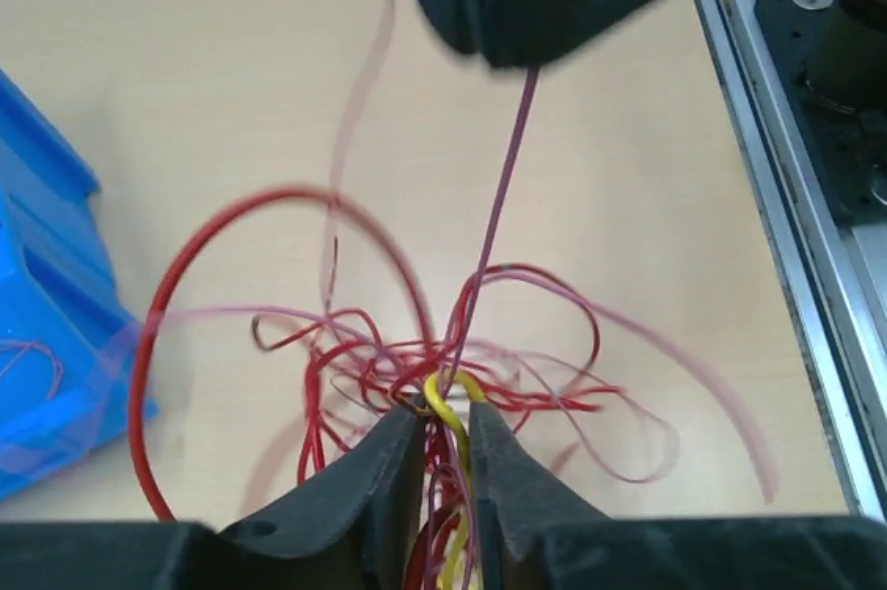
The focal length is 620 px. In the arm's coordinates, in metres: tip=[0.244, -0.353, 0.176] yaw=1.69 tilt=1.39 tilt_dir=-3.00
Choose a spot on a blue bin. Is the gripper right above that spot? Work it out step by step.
Blue bin: at (49, 331)
Where the gripper would land: (501, 541)
Error right in the image ≈ -0.183 m
Error up in the image ≈ 0.072 m
Image right, in the arm's axes = (cos(yaw), sin(yaw)) = (cos(1.69), sin(1.69)) = (-0.119, 0.993)
Image up, in the arm's axes = (-sin(yaw), cos(yaw)) = (-0.993, -0.119)
Move = error right × image right + error up × image up = -0.183 × (-0.119, 0.993) + 0.072 × (-0.993, -0.119) = (-0.050, -0.190) m
Goal = tip + move = (0.244, -0.353) + (-0.050, -0.190) = (0.194, -0.543) m
Length of the move = √((-0.050)² + (-0.190)²) = 0.196 m
Lined up (within 0.02 m)? 0.196 ≥ 0.02, so no
